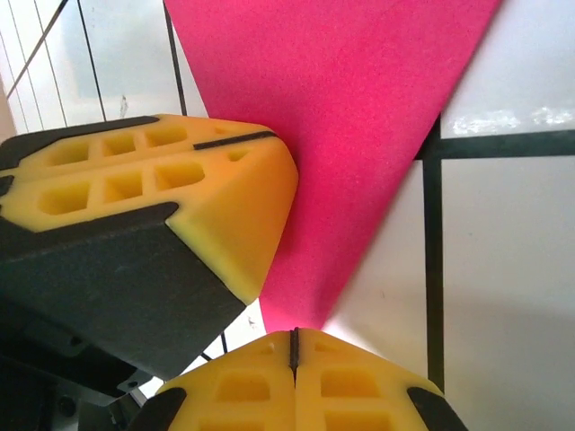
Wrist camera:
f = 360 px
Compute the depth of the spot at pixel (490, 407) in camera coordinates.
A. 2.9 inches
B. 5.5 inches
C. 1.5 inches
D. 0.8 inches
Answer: A
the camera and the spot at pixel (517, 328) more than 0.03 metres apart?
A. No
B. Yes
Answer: B
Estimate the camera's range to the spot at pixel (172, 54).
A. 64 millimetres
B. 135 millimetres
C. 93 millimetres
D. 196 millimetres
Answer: B
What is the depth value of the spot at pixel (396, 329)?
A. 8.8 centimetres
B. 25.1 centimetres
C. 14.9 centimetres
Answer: A
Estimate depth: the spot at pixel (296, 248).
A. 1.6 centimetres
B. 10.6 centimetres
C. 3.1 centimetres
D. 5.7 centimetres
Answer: B
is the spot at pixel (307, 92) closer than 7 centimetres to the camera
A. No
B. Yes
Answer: A
